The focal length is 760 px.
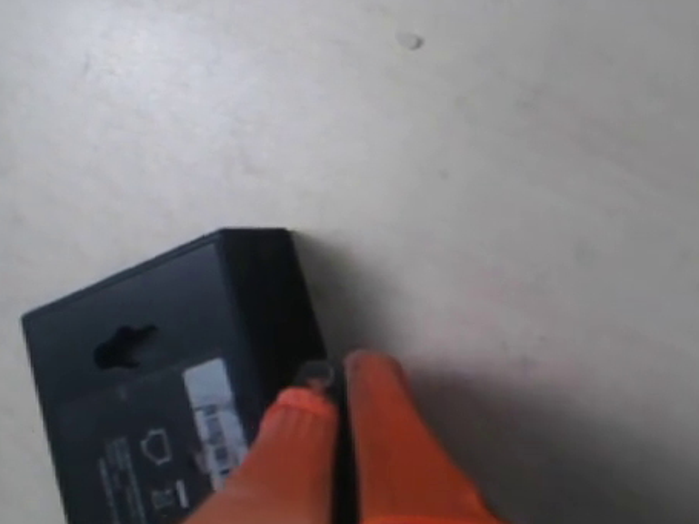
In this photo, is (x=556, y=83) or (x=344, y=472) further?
(x=556, y=83)

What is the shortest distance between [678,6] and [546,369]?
0.200 feet

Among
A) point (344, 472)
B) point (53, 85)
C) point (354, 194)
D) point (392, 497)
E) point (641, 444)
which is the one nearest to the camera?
point (392, 497)

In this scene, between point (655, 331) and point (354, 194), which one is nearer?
point (655, 331)

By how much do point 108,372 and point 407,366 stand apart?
0.054 metres

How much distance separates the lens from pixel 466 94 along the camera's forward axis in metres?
0.131

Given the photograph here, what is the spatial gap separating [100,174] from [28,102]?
0.096ft

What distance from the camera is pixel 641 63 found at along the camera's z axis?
0.118 m

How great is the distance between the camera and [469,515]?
3.02 inches

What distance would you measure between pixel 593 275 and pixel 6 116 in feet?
0.465

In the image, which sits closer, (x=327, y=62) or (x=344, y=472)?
(x=344, y=472)

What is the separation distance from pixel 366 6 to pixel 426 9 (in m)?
0.012

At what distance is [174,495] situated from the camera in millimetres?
131

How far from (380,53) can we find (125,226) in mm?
69

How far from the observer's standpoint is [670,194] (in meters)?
0.117

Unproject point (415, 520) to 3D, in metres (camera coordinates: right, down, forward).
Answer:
(0.006, 0.025, 0.075)

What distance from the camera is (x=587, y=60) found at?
4.79 inches

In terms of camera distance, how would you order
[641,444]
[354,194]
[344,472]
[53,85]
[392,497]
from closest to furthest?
[392,497] < [344,472] < [641,444] < [354,194] < [53,85]

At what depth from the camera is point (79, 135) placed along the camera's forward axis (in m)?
0.173

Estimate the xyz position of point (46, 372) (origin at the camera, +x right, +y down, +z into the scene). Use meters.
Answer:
(-0.057, 0.021, 0.145)

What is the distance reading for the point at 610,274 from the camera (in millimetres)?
122

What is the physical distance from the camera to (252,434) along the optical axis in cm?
12.3

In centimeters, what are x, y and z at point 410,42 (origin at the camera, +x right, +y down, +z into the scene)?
(1.1, -4.0, 13.5)
